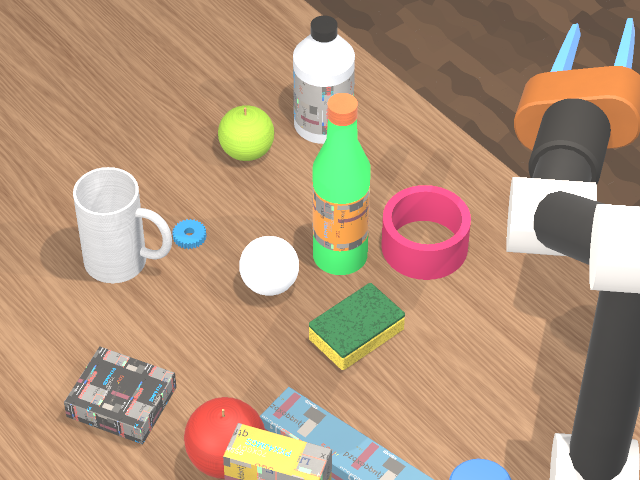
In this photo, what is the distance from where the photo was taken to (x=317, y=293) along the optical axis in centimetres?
186.8

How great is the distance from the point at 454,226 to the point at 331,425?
31.6cm

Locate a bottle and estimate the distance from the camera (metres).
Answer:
[320, 76], 1.934 metres

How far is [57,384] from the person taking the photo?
178.8 centimetres

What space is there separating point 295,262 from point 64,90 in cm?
41.6

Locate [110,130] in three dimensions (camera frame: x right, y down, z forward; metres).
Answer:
(-0.244, -0.128, 2.028)

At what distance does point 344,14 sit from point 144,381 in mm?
1718

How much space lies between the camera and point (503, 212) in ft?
6.382

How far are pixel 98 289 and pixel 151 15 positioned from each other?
1.445 feet

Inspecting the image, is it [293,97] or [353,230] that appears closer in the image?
[353,230]

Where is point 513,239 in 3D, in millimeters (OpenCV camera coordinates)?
(166, 0, 1494)

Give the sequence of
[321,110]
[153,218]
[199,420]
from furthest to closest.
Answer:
1. [321,110]
2. [153,218]
3. [199,420]

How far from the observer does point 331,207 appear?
5.921 feet

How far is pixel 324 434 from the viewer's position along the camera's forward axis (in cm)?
170.3

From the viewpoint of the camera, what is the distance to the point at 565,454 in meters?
1.523

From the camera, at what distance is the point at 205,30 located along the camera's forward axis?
214.2 centimetres

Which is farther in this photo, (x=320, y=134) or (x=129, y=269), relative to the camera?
(x=320, y=134)

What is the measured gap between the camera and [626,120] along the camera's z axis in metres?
1.609
